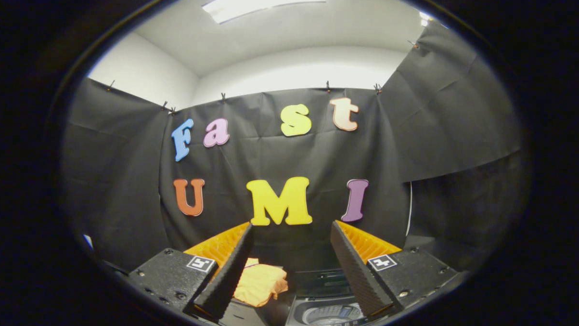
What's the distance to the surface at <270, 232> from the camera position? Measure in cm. about 81.7 centimeters
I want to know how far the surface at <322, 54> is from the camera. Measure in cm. about 130.7 centimeters
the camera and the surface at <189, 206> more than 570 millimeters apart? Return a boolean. true
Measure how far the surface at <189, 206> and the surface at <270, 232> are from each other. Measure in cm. about 64.6 centimeters
